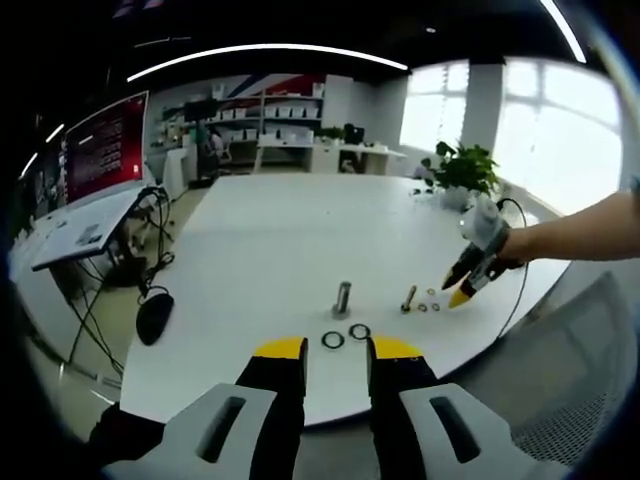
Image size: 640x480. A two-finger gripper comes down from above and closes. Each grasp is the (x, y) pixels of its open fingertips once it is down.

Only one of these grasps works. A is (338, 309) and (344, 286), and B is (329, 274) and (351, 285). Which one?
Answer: A

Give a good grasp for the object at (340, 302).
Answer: [[331, 291], [355, 303]]

